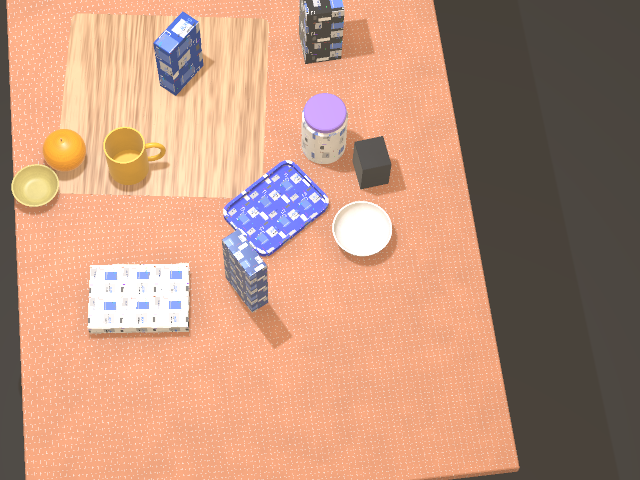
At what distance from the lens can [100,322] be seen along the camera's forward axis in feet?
8.391

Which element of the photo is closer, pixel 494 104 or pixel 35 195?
pixel 35 195

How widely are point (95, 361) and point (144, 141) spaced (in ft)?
1.395

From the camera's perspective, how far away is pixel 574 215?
3579 mm

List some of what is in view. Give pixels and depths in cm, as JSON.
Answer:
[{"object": "box", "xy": [371, 162], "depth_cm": 263.9}]

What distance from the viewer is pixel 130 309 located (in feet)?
8.429

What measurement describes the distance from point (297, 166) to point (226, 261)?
283 mm

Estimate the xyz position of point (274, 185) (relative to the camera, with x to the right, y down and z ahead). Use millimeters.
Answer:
(-89, -106, 2705)

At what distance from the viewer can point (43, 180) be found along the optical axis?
269.6 centimetres

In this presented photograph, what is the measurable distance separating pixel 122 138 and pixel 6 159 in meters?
1.020

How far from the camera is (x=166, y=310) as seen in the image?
8.432ft

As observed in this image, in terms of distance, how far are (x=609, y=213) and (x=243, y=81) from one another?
1.220 metres

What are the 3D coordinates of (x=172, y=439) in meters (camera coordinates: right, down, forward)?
(-0.265, 0.359, 2.500)

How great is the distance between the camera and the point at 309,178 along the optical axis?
2.701 m

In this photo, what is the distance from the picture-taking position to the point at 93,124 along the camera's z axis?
2753mm

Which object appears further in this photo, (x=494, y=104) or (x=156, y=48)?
(x=494, y=104)

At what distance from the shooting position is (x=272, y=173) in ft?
8.893

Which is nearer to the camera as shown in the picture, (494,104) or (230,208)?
(230,208)
